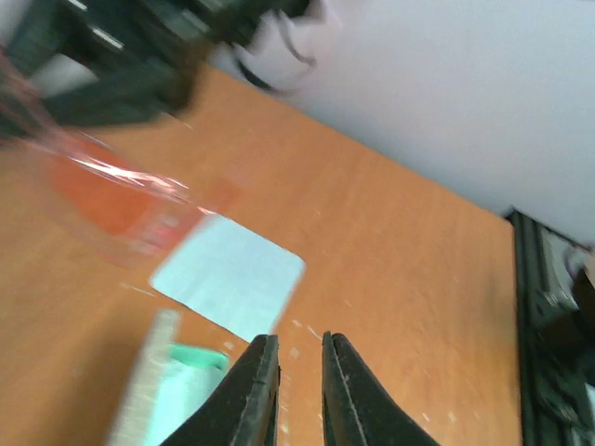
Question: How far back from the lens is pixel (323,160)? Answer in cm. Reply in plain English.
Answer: Pixel (323,160) appears at a camera distance of 64 centimeters.

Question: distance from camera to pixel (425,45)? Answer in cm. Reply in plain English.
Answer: Along the camera's viewing axis, pixel (425,45) is 61 centimeters out.

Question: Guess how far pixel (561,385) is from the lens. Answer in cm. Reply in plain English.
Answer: From the viewpoint of this photo, pixel (561,385) is 43 centimeters away.

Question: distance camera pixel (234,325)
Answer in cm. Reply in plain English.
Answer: The depth of pixel (234,325) is 38 centimeters.

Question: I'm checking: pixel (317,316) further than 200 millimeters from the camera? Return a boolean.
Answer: true

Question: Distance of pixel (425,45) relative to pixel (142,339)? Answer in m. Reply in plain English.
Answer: The direct distance between pixel (142,339) and pixel (425,45) works out to 0.61 meters.

